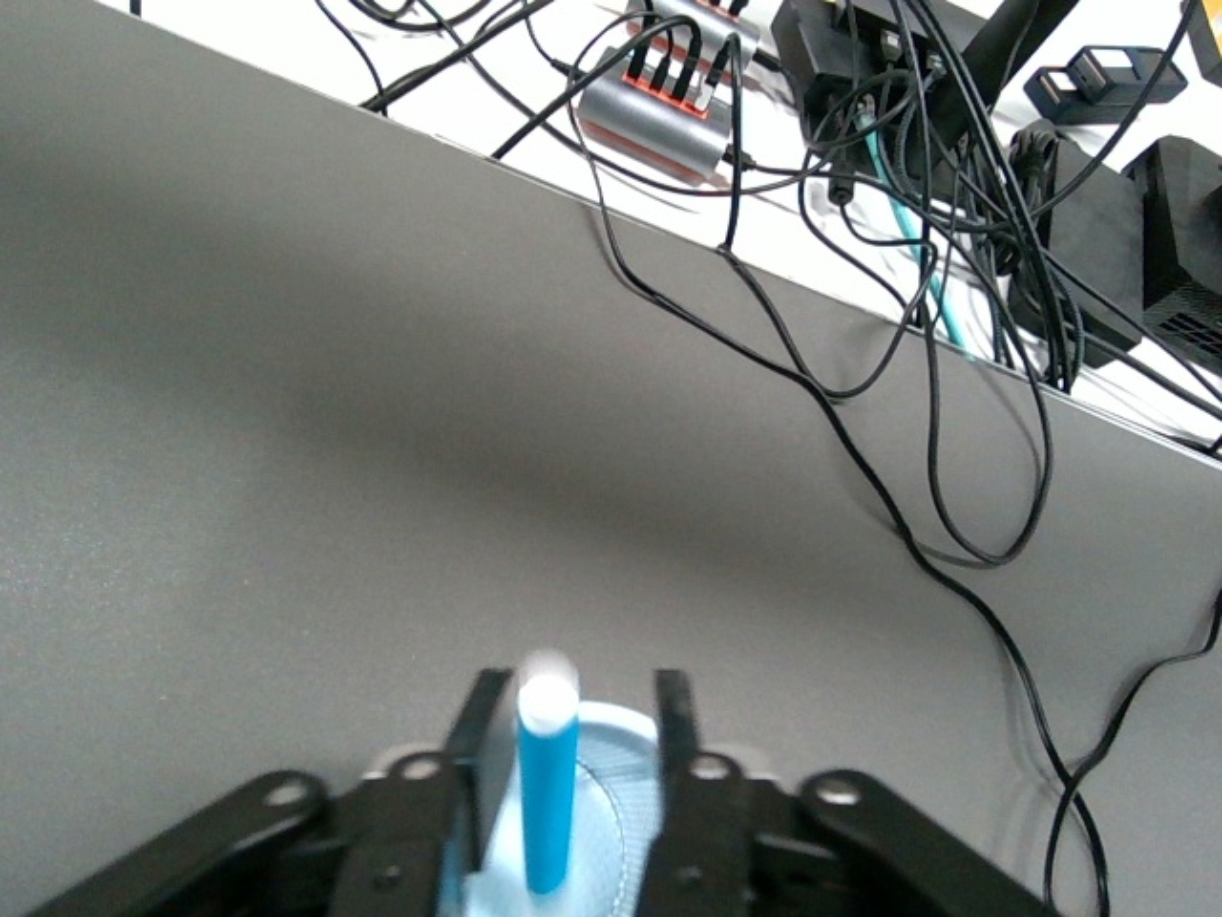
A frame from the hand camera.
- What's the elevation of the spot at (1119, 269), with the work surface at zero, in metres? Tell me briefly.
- Relative to the work surface, the height of the spot at (1119, 269) is 0.026 meters.
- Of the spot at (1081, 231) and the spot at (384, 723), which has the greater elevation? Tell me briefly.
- Of the spot at (1081, 231) and the spot at (384, 723), the spot at (1081, 231) is higher.
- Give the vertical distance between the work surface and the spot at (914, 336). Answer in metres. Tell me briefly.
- Relative to the work surface, the height of the spot at (914, 336) is 0.000 meters.
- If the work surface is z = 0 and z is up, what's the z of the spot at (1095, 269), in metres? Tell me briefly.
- Measured up from the work surface, the spot at (1095, 269) is at 0.026 meters.
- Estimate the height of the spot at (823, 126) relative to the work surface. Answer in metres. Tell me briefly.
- Relative to the work surface, the height of the spot at (823, 126) is 0.015 meters.
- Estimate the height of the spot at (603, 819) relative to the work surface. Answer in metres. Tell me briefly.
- Measured up from the work surface, the spot at (603, 819) is at 0.025 meters.
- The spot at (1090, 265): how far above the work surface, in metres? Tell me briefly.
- Relative to the work surface, the height of the spot at (1090, 265) is 0.027 meters.
